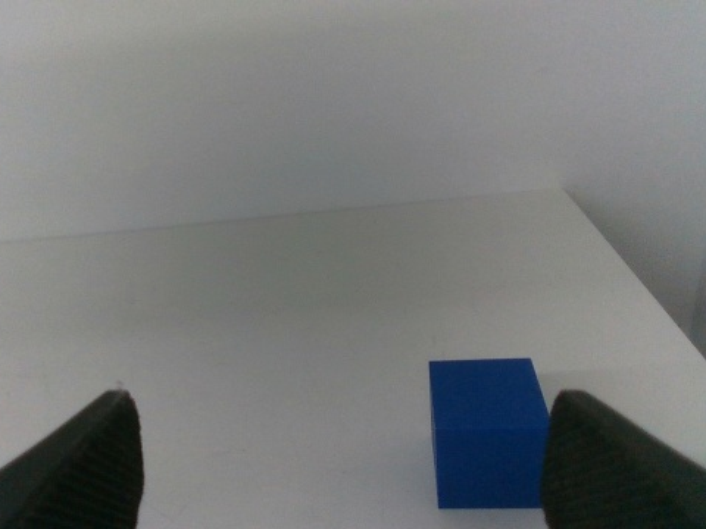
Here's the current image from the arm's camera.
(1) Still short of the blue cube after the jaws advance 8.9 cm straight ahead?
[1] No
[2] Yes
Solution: [2] Yes
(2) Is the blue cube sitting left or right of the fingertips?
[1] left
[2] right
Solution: [2] right
